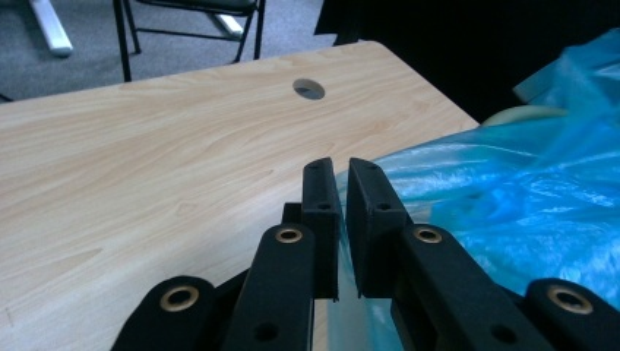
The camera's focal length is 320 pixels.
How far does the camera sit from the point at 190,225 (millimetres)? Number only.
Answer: 289
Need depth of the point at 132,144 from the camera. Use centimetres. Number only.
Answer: 32.6
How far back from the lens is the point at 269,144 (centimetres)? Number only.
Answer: 38.0
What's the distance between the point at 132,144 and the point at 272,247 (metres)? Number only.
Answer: 0.316
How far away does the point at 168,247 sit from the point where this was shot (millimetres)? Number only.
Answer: 272
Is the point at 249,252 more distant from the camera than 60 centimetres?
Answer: No.
